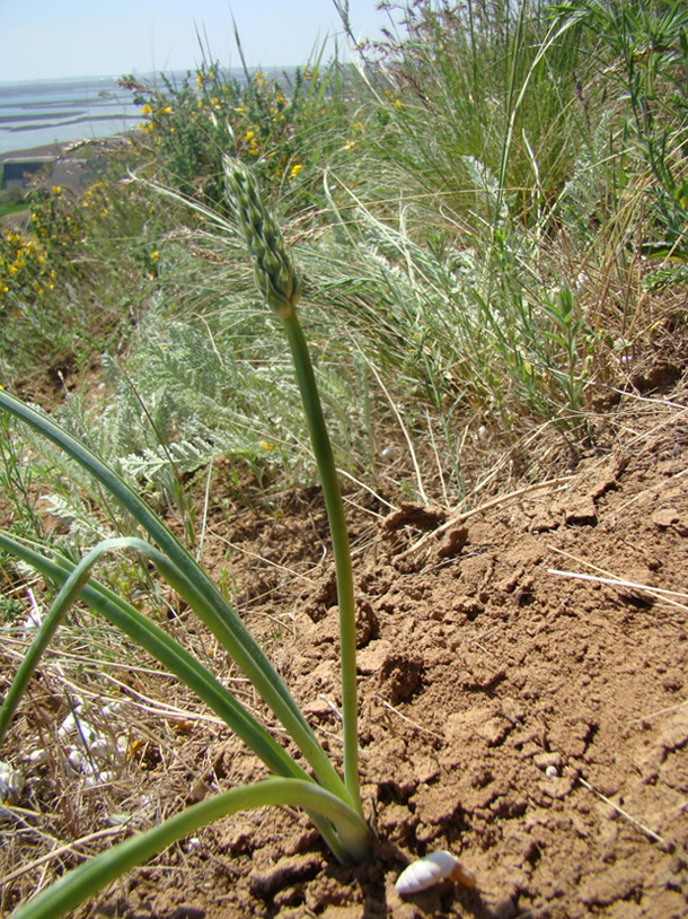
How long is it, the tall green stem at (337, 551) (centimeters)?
14.8
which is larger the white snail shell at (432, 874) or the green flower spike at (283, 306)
green flower spike
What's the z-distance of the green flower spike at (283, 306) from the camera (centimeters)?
21.5
